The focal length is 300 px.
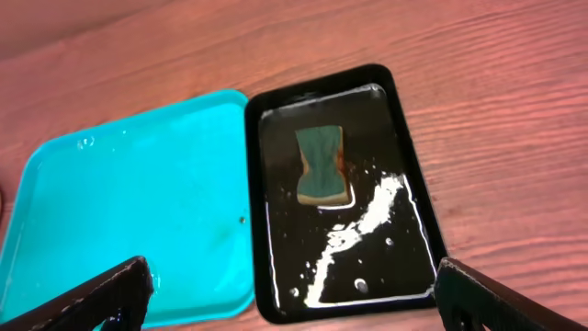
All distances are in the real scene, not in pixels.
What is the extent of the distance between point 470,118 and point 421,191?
108mm

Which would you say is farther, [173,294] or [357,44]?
[357,44]

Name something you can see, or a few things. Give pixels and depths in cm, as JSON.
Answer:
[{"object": "sponge", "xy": [322, 165], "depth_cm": 34.5}]

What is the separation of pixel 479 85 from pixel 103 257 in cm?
53.6

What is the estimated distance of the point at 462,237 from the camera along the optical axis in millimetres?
301

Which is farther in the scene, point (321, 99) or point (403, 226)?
point (321, 99)

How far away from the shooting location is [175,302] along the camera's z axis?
0.355 meters

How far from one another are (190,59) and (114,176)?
0.753ft

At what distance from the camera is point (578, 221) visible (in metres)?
0.280

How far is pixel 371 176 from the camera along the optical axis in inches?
13.71

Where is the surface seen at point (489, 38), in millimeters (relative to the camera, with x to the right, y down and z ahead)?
(252, -160, 375)

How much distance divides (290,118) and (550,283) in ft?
1.059

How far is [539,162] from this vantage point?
0.307 metres

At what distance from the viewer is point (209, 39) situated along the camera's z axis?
51.9 centimetres

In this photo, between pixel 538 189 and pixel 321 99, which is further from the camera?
pixel 321 99

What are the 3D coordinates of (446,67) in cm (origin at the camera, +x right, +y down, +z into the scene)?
(19.7, -12.3, 37.6)

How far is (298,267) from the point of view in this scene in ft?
1.091

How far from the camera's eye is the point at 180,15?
1.865 ft
